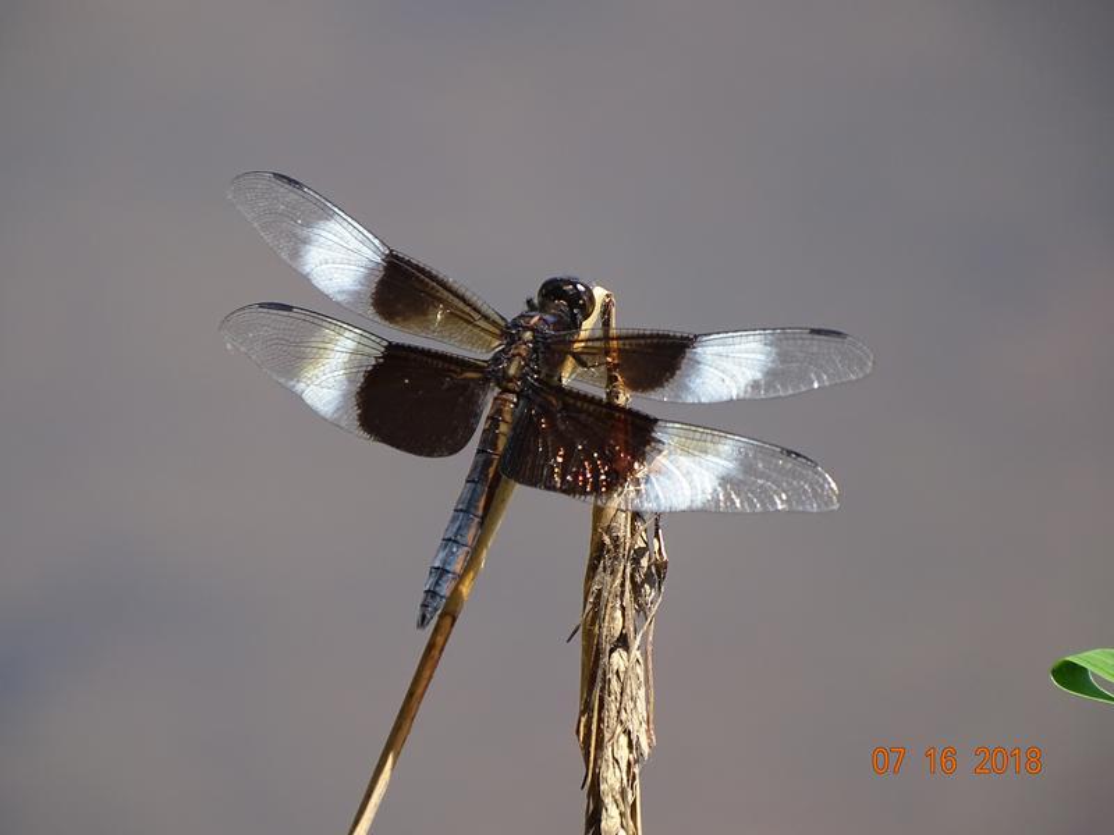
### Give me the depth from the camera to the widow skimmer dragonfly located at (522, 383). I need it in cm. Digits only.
19.0

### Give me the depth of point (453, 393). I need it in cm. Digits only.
19.2

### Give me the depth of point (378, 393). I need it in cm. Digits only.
19.3

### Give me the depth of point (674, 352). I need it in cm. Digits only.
19.5

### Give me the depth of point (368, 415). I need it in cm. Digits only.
19.2

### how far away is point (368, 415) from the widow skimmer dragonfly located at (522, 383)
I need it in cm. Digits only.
1.8

